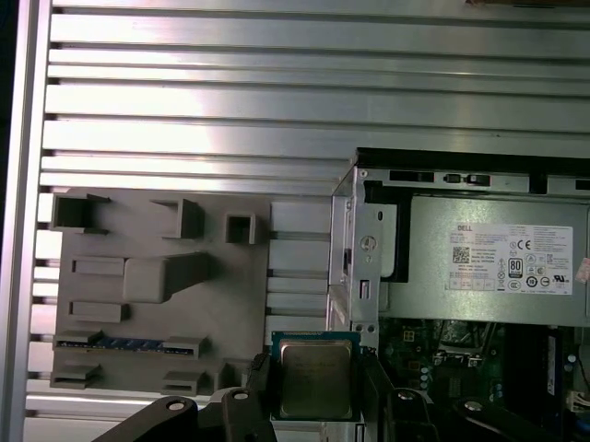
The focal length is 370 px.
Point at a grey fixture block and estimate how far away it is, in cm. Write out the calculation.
Pixel: (152, 278)
Edge pixels: (163, 257), (167, 300)
Apparent size = sqrt((167 - 163)^2 + (300 - 257)^2) = 43 px
Physical size ≈ 3.0 cm
Distance from the camera = focal length * physical size / apparent size = 370 * 3.0 / 43 = 25.8 cm
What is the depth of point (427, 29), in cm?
39.2
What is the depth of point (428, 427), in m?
0.092
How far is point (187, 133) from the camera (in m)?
0.392
